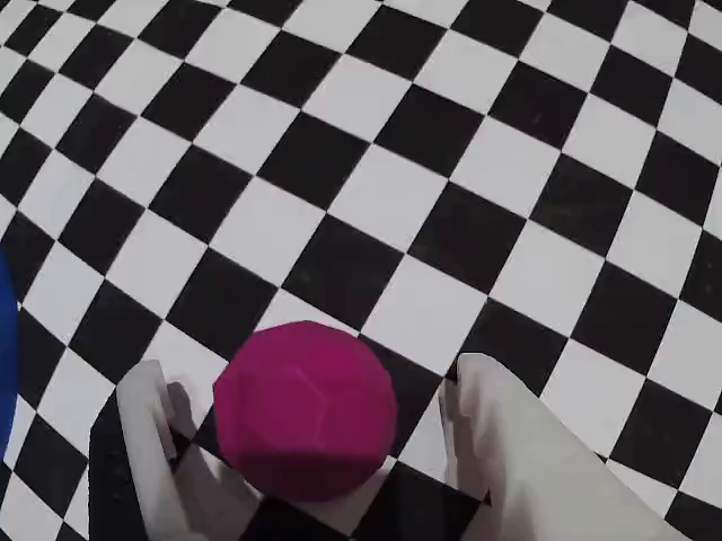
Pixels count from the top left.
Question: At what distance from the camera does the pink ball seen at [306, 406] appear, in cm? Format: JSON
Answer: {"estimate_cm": 9.5}

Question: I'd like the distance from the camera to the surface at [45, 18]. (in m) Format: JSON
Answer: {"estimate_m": 0.158}

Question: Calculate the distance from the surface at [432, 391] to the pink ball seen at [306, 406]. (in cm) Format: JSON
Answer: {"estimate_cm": 3.8}

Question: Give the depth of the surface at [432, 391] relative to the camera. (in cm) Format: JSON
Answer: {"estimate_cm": 12.6}

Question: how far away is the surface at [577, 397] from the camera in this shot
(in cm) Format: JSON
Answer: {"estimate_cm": 12.5}

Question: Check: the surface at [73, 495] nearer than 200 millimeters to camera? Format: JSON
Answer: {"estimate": true}

